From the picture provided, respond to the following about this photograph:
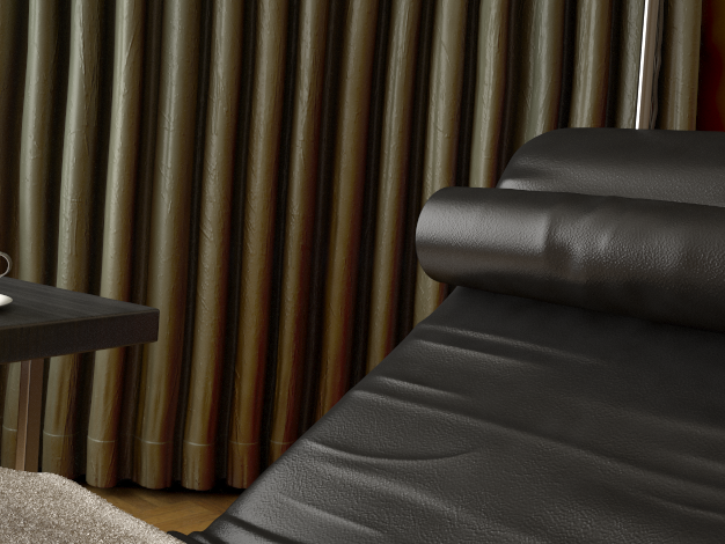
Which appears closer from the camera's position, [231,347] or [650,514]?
[650,514]

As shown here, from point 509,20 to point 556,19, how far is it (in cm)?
12

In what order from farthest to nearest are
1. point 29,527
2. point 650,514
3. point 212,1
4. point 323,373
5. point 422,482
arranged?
point 323,373
point 212,1
point 422,482
point 650,514
point 29,527

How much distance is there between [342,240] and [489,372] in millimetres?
998

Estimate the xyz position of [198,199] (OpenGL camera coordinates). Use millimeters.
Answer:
(-350, 154, -2162)

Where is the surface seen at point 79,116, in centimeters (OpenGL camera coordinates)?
(-58, 32, -206)

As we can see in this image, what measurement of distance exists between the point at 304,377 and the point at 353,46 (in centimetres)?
73

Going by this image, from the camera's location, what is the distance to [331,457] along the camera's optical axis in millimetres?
1169

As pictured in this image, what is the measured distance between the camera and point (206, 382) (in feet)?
7.00

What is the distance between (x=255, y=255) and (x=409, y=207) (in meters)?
0.36

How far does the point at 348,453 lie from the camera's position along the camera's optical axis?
3.83ft

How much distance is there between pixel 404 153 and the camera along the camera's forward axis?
7.14 feet

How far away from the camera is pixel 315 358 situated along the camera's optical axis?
2279mm

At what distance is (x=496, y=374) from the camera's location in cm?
122

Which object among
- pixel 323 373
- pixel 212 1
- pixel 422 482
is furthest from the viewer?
pixel 323 373

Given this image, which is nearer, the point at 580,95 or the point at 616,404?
the point at 616,404

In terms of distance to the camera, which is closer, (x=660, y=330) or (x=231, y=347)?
(x=660, y=330)

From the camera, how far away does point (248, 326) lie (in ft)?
7.07

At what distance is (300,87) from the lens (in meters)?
2.12

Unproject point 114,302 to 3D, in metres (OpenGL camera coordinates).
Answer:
(-0.33, -0.04, -1.35)

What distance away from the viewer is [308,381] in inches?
90.1

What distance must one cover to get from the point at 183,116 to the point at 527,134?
72cm

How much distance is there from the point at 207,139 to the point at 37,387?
0.75 metres
